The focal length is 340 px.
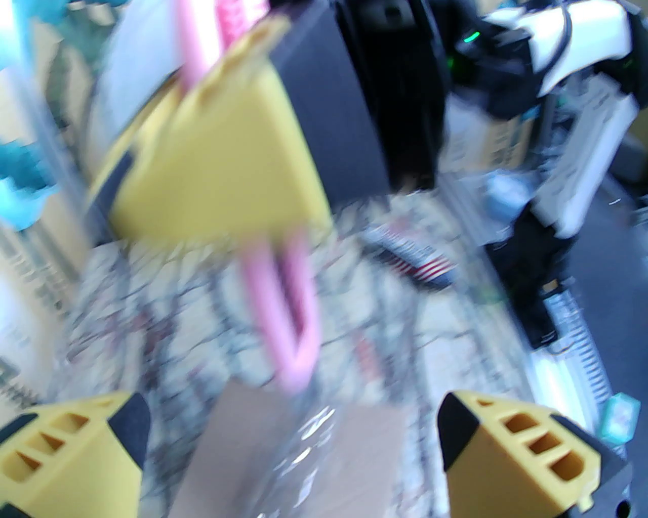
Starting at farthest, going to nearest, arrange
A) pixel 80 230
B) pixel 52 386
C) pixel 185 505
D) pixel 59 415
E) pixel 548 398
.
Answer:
1. pixel 80 230
2. pixel 52 386
3. pixel 548 398
4. pixel 185 505
5. pixel 59 415

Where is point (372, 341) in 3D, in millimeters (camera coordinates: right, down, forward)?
(99, 117, 409)

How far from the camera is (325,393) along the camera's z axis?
0.37 meters

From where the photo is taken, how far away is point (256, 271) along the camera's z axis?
0.09 meters

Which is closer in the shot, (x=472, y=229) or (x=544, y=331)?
(x=544, y=331)

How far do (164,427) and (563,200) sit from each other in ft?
1.79

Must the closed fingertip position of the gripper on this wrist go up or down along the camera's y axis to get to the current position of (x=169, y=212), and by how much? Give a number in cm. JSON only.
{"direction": "up", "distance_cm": 5.2}

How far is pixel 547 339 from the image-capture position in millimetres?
343

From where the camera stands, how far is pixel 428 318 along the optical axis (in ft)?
1.37

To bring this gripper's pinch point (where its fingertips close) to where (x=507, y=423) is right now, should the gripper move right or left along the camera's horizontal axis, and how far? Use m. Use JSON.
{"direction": "right", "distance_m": 0.065}

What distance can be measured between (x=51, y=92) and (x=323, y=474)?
2.234 ft

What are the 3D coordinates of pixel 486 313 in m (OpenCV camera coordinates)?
(0.265, 0.090, 0.403)

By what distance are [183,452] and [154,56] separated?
22.45 inches

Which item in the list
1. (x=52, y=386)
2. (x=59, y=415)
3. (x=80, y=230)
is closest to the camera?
(x=59, y=415)

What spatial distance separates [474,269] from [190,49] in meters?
0.50

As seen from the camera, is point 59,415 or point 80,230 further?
point 80,230

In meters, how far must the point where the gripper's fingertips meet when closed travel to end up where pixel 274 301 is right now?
0.03

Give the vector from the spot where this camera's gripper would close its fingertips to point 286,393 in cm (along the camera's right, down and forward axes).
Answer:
(0.0, 5.0, 11.8)

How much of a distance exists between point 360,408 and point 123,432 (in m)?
0.16

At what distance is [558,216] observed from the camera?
0.942ft

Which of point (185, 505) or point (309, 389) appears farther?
point (309, 389)

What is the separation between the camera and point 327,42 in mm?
64

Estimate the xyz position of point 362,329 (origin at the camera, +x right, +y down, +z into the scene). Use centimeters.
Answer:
(8.9, 10.4, 42.4)

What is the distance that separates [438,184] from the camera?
0.61m

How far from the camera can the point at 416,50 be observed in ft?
0.27

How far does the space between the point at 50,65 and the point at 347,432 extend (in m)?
0.68

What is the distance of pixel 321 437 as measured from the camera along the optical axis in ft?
0.61
